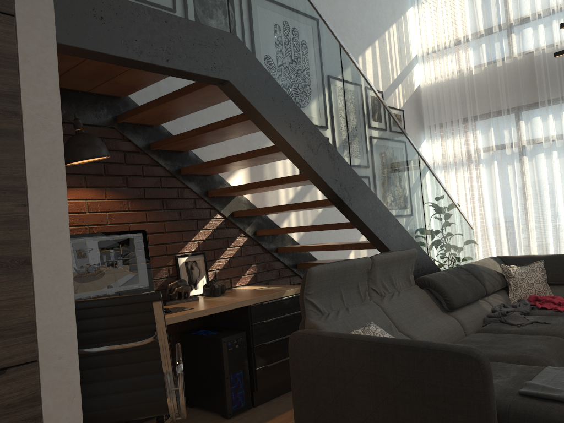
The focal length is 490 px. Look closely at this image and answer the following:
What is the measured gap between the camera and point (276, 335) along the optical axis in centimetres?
351

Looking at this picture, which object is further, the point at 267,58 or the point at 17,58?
the point at 267,58

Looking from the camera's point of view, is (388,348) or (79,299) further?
(79,299)

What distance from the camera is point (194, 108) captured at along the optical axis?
317cm

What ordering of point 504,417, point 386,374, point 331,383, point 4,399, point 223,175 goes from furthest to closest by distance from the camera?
point 223,175, point 331,383, point 386,374, point 504,417, point 4,399

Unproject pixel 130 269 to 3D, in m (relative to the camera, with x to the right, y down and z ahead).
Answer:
(-0.99, 0.37, 3.18)

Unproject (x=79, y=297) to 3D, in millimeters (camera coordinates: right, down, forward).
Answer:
(-1207, 512, 2904)

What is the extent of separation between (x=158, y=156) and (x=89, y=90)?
67cm

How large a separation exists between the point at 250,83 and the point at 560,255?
11.0ft

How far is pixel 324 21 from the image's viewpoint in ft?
10.9

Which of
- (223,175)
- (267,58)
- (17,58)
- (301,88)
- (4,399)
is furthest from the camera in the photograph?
(223,175)

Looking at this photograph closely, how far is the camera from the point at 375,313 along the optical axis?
9.92 feet

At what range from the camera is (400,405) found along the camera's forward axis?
2188mm

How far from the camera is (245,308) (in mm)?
3382

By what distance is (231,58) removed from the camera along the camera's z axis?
2587 millimetres

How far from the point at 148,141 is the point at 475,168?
4.43m

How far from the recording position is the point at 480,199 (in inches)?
248

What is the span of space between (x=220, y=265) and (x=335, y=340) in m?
1.72

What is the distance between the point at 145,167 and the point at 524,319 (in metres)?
2.90

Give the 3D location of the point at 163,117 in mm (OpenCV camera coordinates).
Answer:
(-806, -644, 3332)

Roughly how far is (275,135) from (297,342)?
1.17 meters

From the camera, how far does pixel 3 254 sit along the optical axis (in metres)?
1.55

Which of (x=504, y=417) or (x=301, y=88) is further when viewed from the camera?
(x=301, y=88)
